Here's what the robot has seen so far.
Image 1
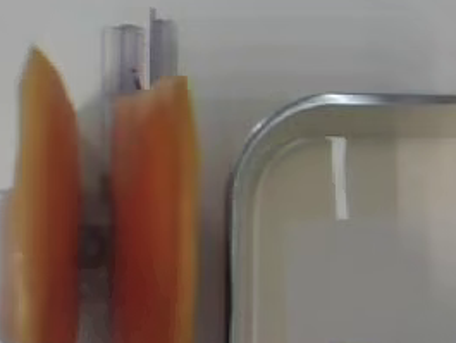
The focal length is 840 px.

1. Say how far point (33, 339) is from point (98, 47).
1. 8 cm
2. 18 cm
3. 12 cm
3
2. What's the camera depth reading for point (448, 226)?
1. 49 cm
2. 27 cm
2
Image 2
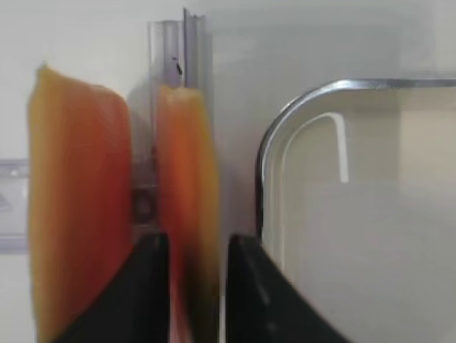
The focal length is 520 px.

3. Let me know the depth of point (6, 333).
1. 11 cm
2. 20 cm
2
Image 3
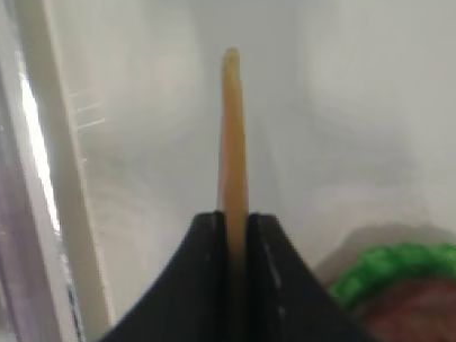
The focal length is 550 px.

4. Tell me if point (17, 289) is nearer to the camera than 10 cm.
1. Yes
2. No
2
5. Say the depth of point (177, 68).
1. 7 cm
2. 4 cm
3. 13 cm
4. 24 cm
4
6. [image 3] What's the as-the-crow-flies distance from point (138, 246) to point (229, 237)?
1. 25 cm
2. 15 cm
2
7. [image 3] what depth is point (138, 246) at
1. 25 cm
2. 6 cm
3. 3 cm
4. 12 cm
1
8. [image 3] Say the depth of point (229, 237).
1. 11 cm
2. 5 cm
1
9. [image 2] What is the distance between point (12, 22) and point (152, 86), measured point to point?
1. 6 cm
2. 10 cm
1
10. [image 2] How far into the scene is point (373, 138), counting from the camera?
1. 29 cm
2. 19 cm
2
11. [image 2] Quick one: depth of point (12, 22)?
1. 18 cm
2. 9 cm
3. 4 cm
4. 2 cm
1
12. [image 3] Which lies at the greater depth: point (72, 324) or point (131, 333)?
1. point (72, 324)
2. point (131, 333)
1
